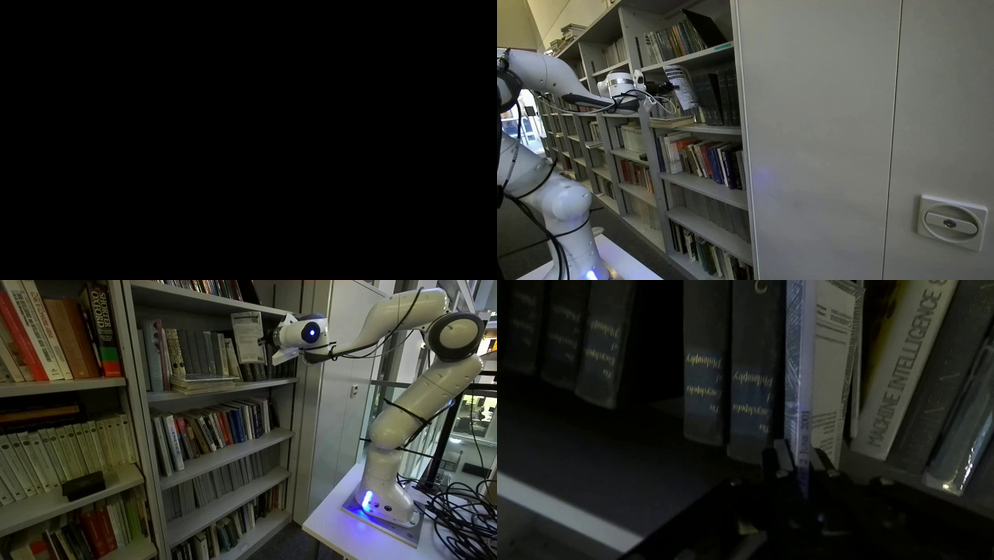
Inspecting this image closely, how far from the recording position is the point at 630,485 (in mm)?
315

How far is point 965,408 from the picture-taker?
314 mm

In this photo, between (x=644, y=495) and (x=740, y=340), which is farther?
(x=644, y=495)

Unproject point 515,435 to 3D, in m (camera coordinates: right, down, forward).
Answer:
(-0.260, 0.017, 0.340)

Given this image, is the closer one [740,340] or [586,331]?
[740,340]

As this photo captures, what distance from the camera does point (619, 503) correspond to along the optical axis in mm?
286

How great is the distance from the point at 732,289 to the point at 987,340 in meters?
0.24

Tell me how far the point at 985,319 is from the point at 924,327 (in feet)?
0.16

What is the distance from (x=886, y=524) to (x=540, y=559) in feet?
2.88

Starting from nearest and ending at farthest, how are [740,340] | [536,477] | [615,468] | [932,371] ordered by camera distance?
[740,340], [536,477], [932,371], [615,468]

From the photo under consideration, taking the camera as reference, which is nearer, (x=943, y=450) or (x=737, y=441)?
(x=737, y=441)

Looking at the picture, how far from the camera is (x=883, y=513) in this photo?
0.10m

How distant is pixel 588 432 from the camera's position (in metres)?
0.38

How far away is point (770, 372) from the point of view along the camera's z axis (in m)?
0.26

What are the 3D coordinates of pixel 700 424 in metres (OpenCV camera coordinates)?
(-0.042, 0.004, 0.288)

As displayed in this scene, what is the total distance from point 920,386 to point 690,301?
0.789 feet

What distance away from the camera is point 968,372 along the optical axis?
1.011 feet

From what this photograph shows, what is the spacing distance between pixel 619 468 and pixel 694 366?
147 mm

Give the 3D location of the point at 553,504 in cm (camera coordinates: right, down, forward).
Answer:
(-17.5, 7.7, 27.4)

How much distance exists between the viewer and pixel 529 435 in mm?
346

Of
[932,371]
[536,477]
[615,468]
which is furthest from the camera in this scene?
[615,468]

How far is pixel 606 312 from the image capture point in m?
0.29

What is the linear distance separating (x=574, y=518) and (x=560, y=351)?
0.17 metres
